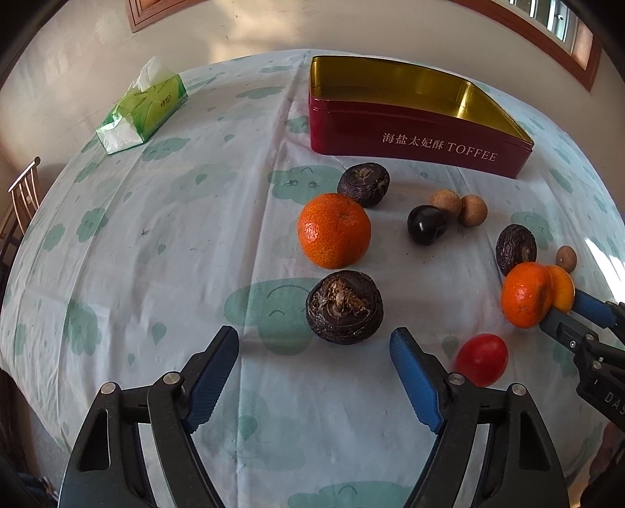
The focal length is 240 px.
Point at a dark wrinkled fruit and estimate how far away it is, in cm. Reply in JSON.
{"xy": [344, 307], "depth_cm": 10.4}
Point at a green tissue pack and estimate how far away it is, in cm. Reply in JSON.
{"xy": [143, 111], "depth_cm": 20.5}
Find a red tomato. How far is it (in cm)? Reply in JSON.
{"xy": [483, 360], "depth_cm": 8.8}
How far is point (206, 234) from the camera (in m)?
0.155
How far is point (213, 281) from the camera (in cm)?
13.8
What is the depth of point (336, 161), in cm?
18.5
